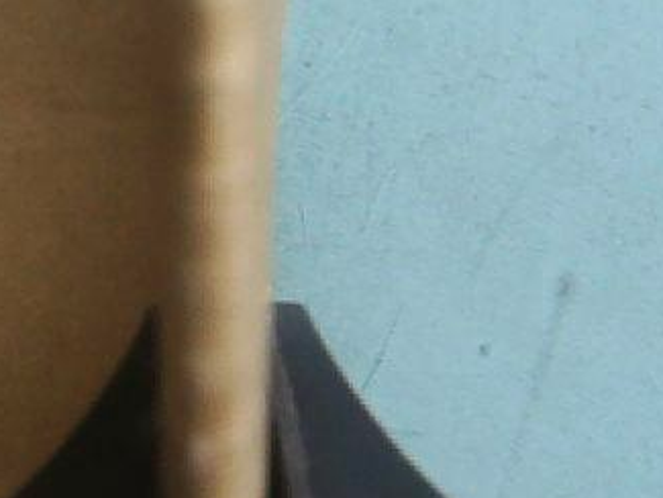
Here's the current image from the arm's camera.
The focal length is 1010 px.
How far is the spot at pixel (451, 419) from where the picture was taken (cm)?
Around 36.0 centimeters.

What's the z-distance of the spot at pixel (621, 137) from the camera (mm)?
Roughly 381 millimeters.

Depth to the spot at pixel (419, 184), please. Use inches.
Roughly 14.4 inches from the viewpoint.

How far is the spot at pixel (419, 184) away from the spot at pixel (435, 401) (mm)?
Best guess: 74 millimeters.

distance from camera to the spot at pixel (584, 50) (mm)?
That's 382 millimeters.

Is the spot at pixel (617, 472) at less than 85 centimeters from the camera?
yes

